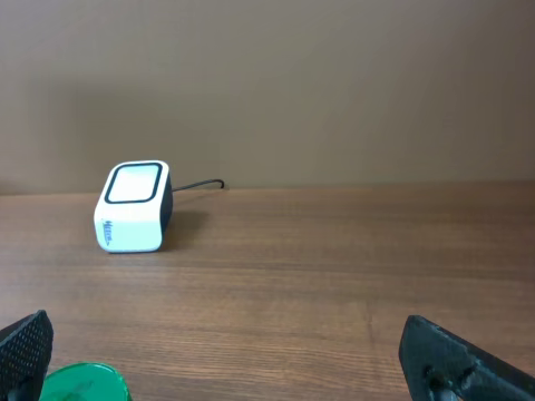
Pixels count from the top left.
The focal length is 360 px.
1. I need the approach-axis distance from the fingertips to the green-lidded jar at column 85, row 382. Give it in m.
Still 0.073 m.
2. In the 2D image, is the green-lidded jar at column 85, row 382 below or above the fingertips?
In the 2D image, the green-lidded jar at column 85, row 382 is below the fingertips.
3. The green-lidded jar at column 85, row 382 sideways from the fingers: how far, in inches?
My estimate is 3.2 in left.
